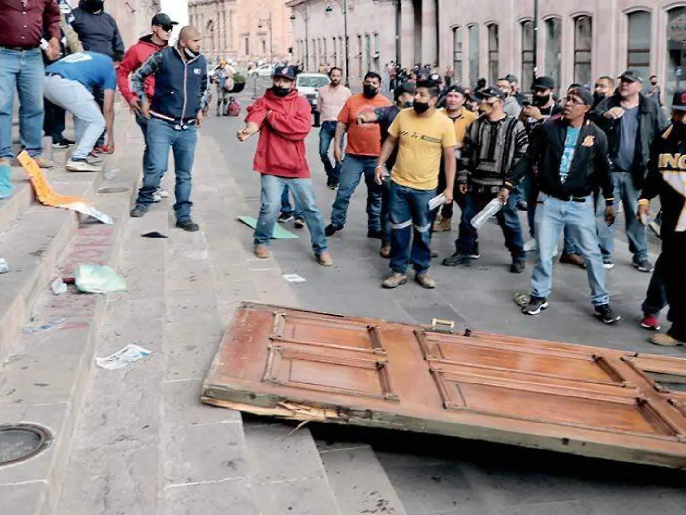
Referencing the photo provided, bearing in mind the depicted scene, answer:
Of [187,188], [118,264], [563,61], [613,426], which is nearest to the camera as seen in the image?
[613,426]

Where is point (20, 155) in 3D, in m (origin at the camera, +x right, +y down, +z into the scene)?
(-2.68, -0.85, 7.57)

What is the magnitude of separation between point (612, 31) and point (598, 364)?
872 inches

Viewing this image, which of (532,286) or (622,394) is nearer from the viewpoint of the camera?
(622,394)

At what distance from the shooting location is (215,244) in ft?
30.0

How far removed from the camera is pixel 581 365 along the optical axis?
5.49 m

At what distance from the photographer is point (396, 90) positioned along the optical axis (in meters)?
9.17

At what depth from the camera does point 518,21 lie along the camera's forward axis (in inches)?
1250

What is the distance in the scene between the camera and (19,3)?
7.89m

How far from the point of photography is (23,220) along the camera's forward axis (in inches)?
273

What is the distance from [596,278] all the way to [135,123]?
13572 mm

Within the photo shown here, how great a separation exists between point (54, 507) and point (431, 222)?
527 centimetres

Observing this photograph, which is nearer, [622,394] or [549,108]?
[622,394]

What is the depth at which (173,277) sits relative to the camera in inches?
292

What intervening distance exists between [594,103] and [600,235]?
2.52 metres

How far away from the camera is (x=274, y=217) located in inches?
341

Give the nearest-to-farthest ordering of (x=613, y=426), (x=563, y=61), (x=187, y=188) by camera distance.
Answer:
(x=613, y=426)
(x=187, y=188)
(x=563, y=61)

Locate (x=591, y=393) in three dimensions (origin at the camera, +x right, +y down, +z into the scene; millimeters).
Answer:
(1359, 741, 4977)

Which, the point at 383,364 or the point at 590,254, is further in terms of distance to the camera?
the point at 590,254

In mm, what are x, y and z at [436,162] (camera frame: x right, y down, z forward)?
(817, -825, 7929)

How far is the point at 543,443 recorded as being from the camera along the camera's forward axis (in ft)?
14.3

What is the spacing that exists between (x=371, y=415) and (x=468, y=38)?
33.7m

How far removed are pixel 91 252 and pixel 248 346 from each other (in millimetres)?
2200
